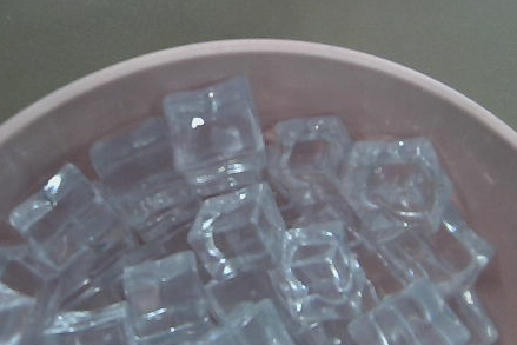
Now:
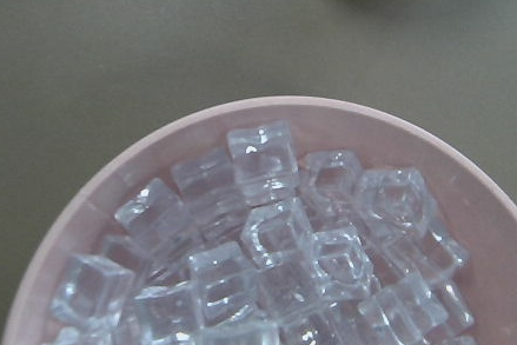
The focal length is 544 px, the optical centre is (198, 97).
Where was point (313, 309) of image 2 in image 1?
[286, 330]
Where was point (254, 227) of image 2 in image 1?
[208, 225]
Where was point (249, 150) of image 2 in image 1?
[195, 123]
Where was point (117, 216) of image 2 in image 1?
[12, 218]
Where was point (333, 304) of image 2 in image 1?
[314, 324]
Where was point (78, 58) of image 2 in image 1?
out of view
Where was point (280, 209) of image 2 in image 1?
[242, 198]
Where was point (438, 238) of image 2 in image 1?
[452, 229]
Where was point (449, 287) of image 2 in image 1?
[467, 294]
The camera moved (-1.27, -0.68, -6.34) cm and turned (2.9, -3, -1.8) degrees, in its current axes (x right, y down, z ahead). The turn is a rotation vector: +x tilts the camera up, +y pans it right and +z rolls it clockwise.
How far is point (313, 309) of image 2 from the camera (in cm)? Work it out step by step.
Match in image 1: (286, 330)
Lens distortion: small
Corrected for the turn = (286, 330) rotated by (-2.9, 3, 1.8) degrees = (310, 369)
Parallax in y = 369 - 309 = 60 px
Pixels from centre = 369 - 97 = 272 px
Depth = (focal length · move down - pixels from centre · move ahead) / parallax = (544 · (-0.68) - 272 · (-6.34)) / 60 = (-369.92 - (-1724.48)) / 60 = 1354.56 / 60 = 22.6 cm
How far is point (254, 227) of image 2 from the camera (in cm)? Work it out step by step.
Match in image 1: (208, 225)
Lens distortion: small
Corrected for the turn = (208, 225) rotated by (-2.9, 3, 1.8) degrees = (232, 255)
Parallax in y = 255 - 227 = 28 px
Pixels from centre = 255 - 97 = 158 px
Depth = (focal length · move down - pixels from centre · move ahead) / parallax = (544 · (-0.68) - 158 · (-6.34)) / 28 = (-369.92 - (-1001.72)) / 28 = 631.8 / 28 = 22.6 cm
